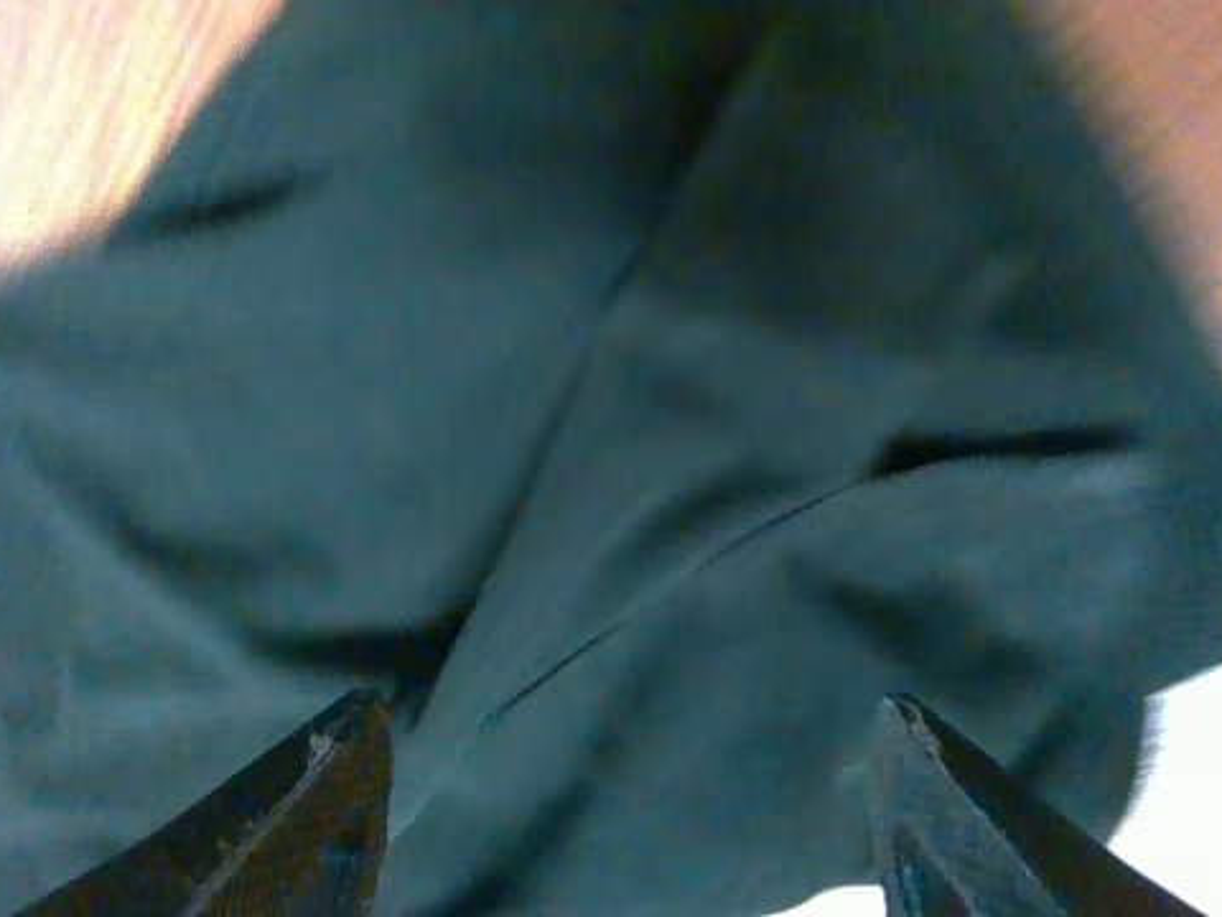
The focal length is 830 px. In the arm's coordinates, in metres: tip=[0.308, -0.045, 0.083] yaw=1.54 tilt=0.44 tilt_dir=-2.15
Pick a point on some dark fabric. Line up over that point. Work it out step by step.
Dark fabric: pixel (614, 396)
Where the gripper would land: (792, 535)
Offset right in the image: about -0.042 m
Offset up in the image: about 0.028 m
Image right, in the arm's axes = (cos(yaw), sin(yaw)) = (cos(1.54), sin(1.54)) = (0.031, 1.000)
Image up, in the arm's axes = (-sin(yaw), cos(yaw)) = (-1.000, 0.031)
Move = offset right * image right + offset up * image up = -0.042 * (0.031, 1.000) + 0.028 * (-1.000, 0.031) = (-0.029, -0.041) m
Goal = tip + move = (0.308, -0.045) + (-0.029, -0.041) = (0.279, -0.086) m
Distance to move = sqrt((-0.029)^2 + (-0.041)^2) = 0.050 m
Lined up already (within 0.02 m)? 0.050 >= 0.02, so no
